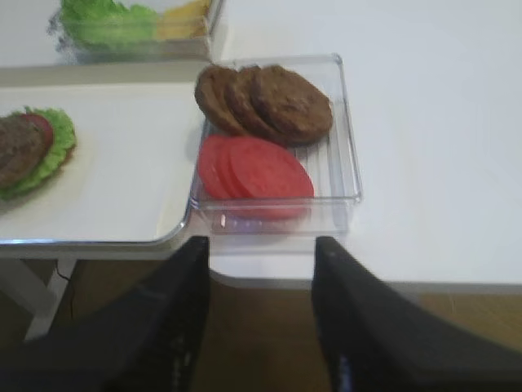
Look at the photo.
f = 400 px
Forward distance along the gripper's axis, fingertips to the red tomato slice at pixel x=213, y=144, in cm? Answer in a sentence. The along-axis distance from the fingertips to the red tomato slice at pixel x=213, y=144 works out to 22.6 cm.
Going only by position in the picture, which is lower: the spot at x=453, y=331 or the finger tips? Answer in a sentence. In the picture, the spot at x=453, y=331 appears lower than the finger tips.
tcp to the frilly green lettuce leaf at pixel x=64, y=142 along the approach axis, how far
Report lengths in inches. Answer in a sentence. The frilly green lettuce leaf at pixel x=64, y=142 lies ahead of the gripper tips, along the gripper axis, by 11.4 in.
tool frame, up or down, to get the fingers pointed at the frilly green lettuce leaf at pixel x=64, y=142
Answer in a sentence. In the gripper's own frame, pointing straight at the frilly green lettuce leaf at pixel x=64, y=142 requires the gripper to move down.
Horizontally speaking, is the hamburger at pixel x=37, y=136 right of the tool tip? No
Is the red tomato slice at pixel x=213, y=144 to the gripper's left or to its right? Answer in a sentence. To center on the red tomato slice at pixel x=213, y=144, the arm must translate left.
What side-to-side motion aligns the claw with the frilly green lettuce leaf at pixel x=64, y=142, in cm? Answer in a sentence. The off-center distance of the frilly green lettuce leaf at pixel x=64, y=142 from the gripper centerline is 20.0 cm left.
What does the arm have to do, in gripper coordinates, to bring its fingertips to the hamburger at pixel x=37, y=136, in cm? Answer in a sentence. The hand-frame displacement from the fingertips to the hamburger at pixel x=37, y=136 is 21.4 cm left, 3.2 cm down and 27.1 cm forward.
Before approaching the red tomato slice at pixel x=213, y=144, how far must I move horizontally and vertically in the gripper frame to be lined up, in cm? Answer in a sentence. The in-plane displacement from the gripper axis to the red tomato slice at pixel x=213, y=144 amounts to 4.1 cm left and 2.7 cm down.
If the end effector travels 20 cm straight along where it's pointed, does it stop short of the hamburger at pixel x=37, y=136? Yes
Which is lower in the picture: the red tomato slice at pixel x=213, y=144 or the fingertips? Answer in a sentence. The fingertips are lower in the picture.
